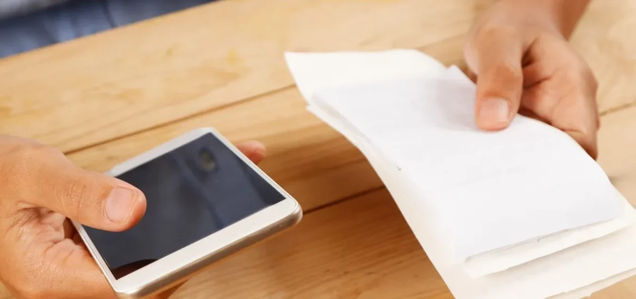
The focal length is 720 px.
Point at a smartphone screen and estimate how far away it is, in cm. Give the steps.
Position in the image: (184, 202)
Edge pixels: (100, 251), (249, 166)
Size in the image = sqrt((249 - 100)**2 + (251 - 166)**2) = 172 px
Real size ~ 6.6 cm
Depth = focal length * real size / size in the image = 720 * 6.6 / 172 = 27.6 cm
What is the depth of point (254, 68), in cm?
37.9
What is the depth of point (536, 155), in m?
0.27
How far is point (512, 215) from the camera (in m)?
0.25
